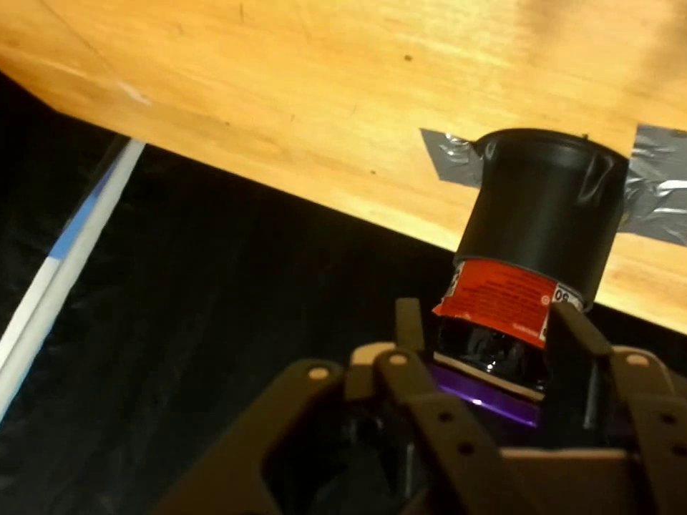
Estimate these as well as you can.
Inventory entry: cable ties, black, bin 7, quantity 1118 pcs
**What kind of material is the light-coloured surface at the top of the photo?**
It is light, yellowish wood with visible grain and small knots.

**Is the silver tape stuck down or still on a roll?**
The silver tape is stuck down in pieces.

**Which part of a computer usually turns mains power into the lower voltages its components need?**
The power supply unit

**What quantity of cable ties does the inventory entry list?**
1118 pcs

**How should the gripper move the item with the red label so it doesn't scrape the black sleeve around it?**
Slide it straight along the sleeve

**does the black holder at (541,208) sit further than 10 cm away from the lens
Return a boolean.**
True

